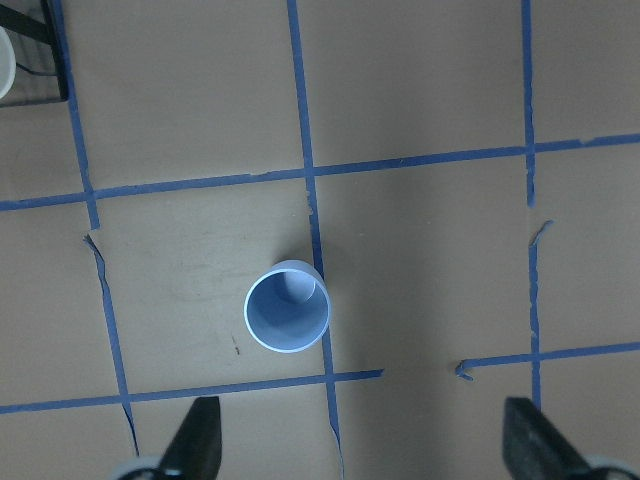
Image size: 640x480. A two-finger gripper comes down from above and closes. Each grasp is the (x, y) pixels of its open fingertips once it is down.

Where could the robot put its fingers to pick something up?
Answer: [[242, 295], [334, 313]]

